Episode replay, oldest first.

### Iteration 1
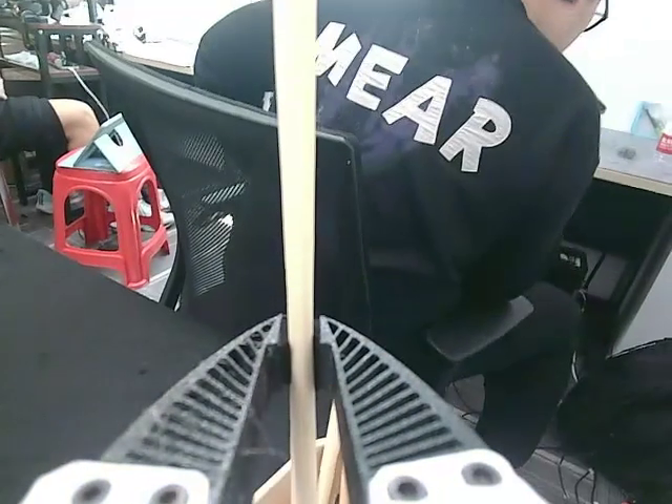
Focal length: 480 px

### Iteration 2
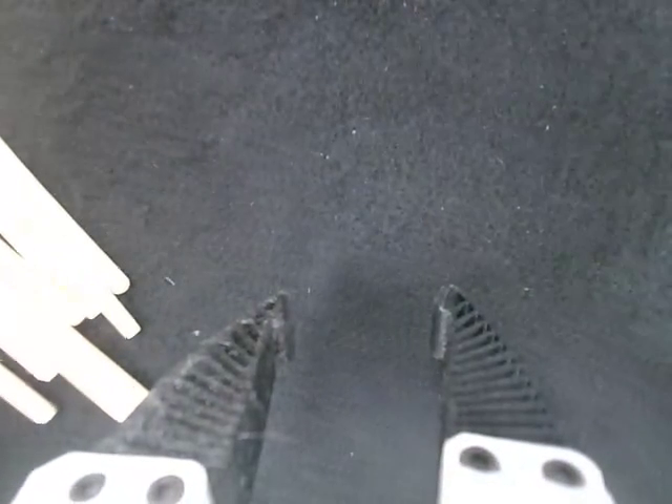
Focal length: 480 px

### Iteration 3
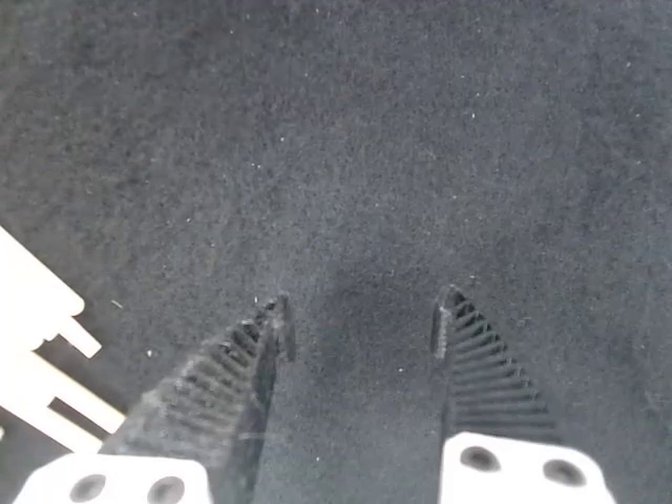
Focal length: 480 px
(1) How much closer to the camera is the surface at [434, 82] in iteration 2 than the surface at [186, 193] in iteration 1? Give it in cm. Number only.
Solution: 47.8
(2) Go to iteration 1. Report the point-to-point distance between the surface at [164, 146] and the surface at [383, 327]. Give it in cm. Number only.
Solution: 36.1
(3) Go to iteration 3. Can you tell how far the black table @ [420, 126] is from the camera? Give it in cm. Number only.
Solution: 14.4
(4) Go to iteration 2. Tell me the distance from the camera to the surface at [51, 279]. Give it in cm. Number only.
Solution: 13.8
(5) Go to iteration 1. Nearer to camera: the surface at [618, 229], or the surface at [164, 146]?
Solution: surface at [164, 146]
